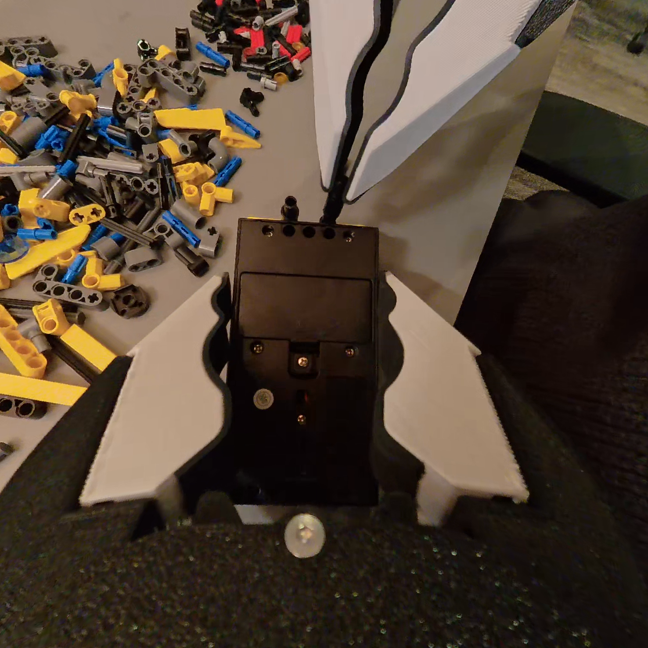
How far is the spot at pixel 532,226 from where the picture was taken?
The spot at pixel 532,226 lies at roughly 28.8 cm from the camera.
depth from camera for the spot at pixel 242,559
Seen from the camera, the spot at pixel 242,559 lies at a depth of 5.0 cm.
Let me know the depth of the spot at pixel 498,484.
The depth of the spot at pixel 498,484 is 6.6 cm.
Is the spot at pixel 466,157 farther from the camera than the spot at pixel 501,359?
yes
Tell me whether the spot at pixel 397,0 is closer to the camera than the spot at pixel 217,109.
yes
